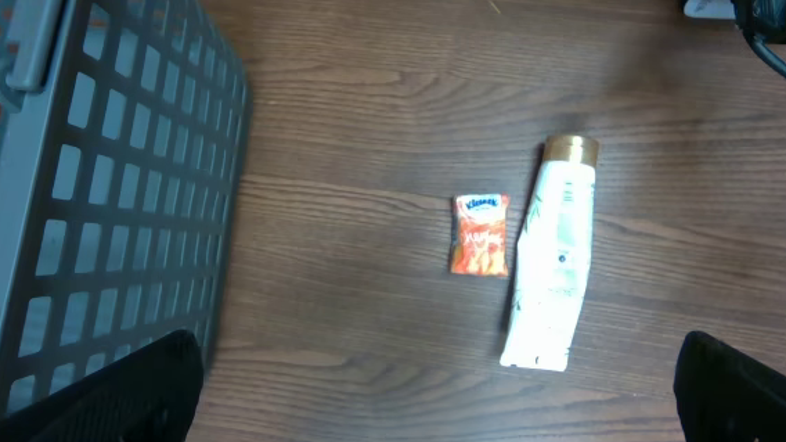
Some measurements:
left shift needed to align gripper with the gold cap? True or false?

False.

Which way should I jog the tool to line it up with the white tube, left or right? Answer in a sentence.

The lateral correction needed for the white tube is to the right.

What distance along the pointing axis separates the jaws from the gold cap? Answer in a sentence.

Along the gripper's pointing direction, the gold cap lies ahead of the fingertips by 0.319 m.

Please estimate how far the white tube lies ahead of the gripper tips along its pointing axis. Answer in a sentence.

Ignoring sideways offset, the white tube is ahead of the fingertips along the gripper's axis by 0.275 m.

